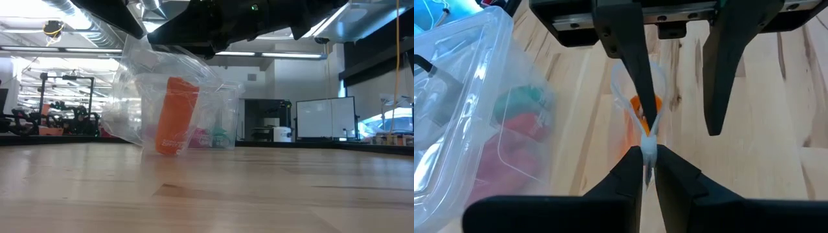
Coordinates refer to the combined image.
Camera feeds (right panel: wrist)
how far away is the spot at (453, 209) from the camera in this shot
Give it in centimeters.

Around 15.9 centimeters

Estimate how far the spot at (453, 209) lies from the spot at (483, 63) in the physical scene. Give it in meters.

Around 0.148 meters

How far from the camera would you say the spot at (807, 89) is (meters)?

Around 0.274 meters

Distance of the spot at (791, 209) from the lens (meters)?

Around 0.034 meters

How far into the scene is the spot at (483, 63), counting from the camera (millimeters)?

Around 227 millimeters

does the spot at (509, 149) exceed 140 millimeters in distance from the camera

Yes

